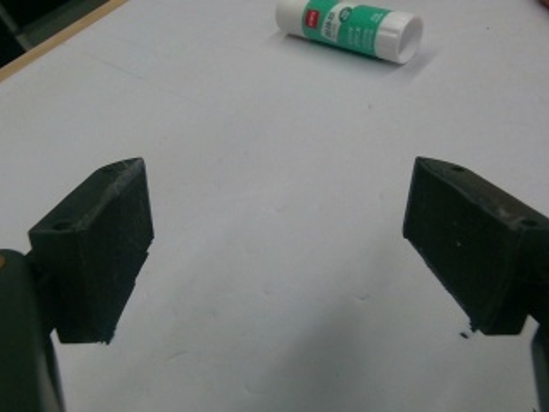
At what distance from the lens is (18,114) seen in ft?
0.957

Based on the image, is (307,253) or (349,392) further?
(307,253)

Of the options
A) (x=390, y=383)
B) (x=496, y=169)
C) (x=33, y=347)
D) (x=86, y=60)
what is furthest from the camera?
(x=86, y=60)

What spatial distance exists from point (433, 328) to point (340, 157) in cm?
8.9

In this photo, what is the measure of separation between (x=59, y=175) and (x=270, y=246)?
0.153 meters

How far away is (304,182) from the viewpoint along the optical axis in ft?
0.589

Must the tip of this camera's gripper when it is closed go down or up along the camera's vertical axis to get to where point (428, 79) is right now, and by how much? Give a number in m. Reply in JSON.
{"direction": "up", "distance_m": 0.064}

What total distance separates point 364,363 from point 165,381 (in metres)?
0.072

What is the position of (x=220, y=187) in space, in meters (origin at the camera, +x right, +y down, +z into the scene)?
(-0.028, -0.009, 0.190)

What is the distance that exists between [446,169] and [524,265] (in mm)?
32

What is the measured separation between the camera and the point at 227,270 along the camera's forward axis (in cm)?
15.9

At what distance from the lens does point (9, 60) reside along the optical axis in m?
1.337

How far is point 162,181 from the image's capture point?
0.664 ft

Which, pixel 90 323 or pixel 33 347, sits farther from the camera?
pixel 90 323

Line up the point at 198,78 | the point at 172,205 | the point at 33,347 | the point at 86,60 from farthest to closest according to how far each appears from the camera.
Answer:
the point at 86,60 > the point at 198,78 > the point at 172,205 > the point at 33,347

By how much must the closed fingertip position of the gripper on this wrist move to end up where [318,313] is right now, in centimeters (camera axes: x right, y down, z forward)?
(1.6, 4.4, 3.2)

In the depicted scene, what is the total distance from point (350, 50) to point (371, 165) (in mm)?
101

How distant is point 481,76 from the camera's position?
0.648 feet

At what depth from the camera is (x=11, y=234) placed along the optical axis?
0.203 m

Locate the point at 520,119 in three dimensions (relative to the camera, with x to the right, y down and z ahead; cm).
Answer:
(11.3, -4.0, 17.4)

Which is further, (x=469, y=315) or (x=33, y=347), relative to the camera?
(x=469, y=315)

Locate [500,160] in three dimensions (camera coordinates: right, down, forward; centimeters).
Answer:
(9.7, -2.0, 16.3)

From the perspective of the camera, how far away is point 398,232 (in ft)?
0.501

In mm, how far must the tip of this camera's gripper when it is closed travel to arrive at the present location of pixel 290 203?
66

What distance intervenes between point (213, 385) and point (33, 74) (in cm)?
33.9

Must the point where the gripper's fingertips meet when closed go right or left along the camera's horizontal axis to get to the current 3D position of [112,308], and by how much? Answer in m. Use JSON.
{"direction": "left", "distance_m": 0.037}

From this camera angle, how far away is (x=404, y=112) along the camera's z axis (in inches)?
7.64
